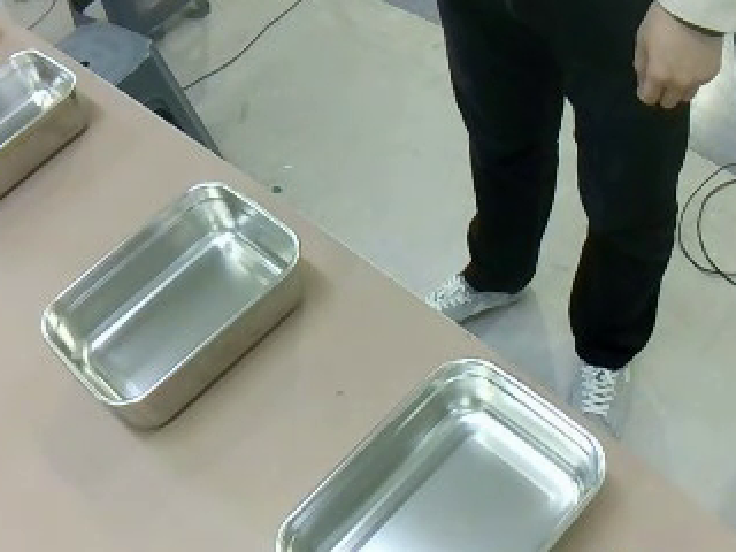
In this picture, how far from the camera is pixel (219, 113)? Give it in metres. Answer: Approximately 2.162 m.
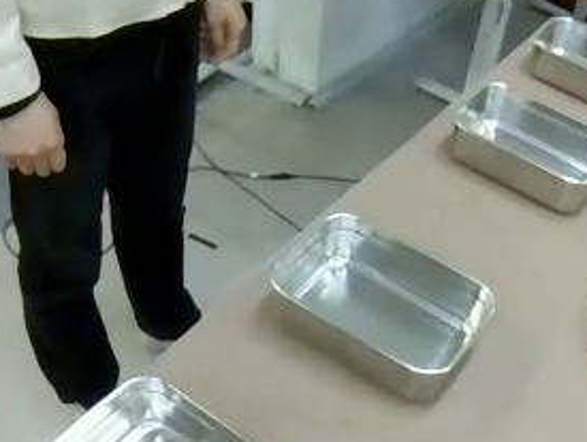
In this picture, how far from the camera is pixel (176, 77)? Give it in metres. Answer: Approximately 1.203 m.
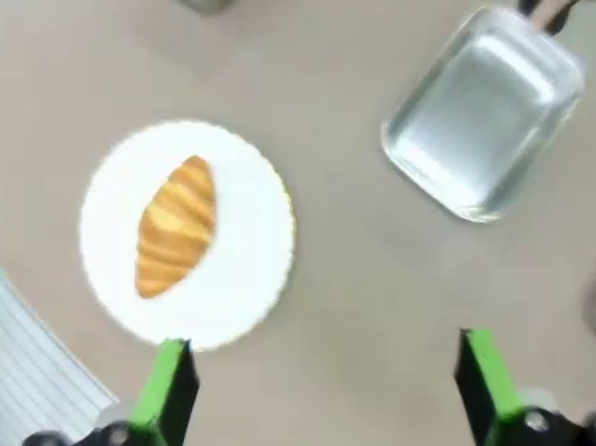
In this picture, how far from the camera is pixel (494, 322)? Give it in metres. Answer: Approximately 0.434 m.
